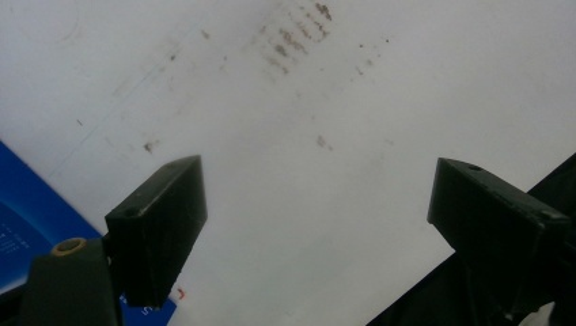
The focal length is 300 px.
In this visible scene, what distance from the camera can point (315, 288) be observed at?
0.893 feet

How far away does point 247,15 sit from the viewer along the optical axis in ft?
0.752

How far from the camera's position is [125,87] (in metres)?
0.235

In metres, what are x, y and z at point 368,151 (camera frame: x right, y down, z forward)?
(0.069, -0.010, 0.251)

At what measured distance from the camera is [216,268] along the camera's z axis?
26.5 centimetres

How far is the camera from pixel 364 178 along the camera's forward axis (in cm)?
25.6

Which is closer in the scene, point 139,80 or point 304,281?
point 139,80

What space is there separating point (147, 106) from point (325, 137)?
148mm

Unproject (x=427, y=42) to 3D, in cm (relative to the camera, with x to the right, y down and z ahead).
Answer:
(11.3, -9.8, 23.8)

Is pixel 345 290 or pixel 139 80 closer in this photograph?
pixel 139 80

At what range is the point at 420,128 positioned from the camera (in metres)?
0.250

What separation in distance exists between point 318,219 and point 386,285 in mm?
93

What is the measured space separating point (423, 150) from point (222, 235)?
19.0cm

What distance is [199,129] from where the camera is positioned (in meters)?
0.243

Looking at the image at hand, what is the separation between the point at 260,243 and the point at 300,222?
41 mm

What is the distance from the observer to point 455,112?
0.248 metres

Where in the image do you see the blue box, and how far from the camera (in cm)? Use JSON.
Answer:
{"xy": [34, 230], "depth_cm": 20.6}
